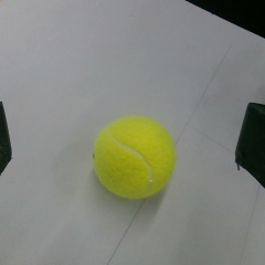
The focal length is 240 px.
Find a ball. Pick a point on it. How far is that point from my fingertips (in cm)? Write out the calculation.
Where the fingertips would meet: at (118, 122), depth ~ 10.8 cm
Ball: at (135, 156), depth ~ 16.6 cm
Forward = object depth - fingertip depth = 16.6 - 10.8 = 5.8 cm
Right of the fingertips ~ 1.4 cm
Down from the fingertips ~ 2.1 cm
Straight-line distance = sqrt(forward**2 + right**2 + down**2) = sqrt(5.8**2 + 1.4**2 + 2.1**2) = 6.3 cm
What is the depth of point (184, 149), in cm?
24.9
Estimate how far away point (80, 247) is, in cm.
18.2
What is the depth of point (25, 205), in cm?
19.1
